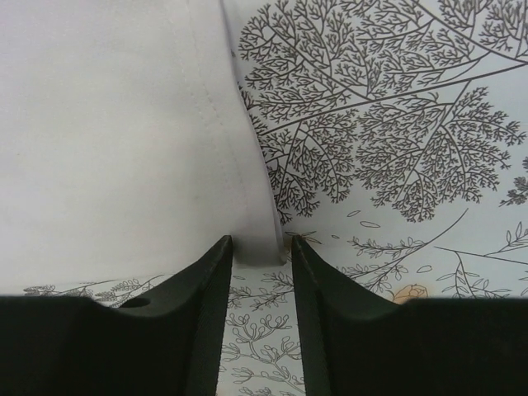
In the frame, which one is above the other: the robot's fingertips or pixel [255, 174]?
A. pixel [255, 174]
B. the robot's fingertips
A. pixel [255, 174]
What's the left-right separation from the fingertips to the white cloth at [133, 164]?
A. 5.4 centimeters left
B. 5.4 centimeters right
A. 5.4 centimeters left
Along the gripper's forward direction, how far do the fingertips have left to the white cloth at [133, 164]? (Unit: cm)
1.9 centimeters
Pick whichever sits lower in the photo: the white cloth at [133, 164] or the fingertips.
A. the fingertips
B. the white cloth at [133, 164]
A. the fingertips
